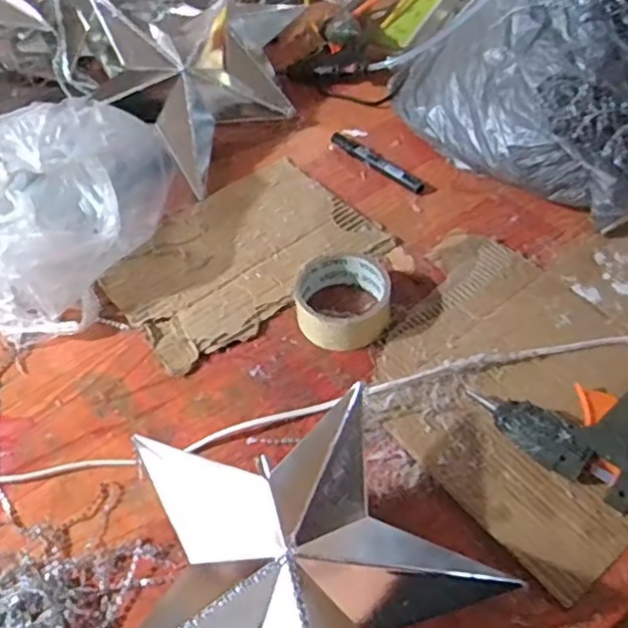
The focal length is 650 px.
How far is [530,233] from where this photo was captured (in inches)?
26.52

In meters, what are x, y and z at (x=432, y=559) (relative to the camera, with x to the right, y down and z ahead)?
(0.072, 0.149, 0.400)

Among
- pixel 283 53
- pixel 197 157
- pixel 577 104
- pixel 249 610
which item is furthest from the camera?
pixel 283 53

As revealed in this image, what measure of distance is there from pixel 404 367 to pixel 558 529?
171 millimetres

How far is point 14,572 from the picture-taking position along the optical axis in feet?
1.532

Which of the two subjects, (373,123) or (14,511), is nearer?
(14,511)

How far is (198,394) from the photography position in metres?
0.566

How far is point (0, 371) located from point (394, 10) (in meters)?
0.662

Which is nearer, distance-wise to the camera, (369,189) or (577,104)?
(577,104)

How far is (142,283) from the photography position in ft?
2.093

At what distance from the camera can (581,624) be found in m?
0.439

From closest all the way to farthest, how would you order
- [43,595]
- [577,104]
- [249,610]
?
[249,610], [43,595], [577,104]

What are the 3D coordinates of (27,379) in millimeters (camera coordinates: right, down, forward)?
(-260, 59, 583)

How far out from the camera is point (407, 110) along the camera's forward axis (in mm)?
765

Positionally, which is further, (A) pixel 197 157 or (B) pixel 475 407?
(A) pixel 197 157

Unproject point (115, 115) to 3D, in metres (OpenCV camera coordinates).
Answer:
(-0.210, -0.210, 0.679)

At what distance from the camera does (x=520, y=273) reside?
62.7cm

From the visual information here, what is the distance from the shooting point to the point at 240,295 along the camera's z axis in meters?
0.623

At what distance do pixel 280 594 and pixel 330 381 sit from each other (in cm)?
22.7

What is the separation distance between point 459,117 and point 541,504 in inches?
15.65

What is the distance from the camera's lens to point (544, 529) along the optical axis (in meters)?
0.477

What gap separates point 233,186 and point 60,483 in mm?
362

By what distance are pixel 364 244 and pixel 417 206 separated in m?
0.089
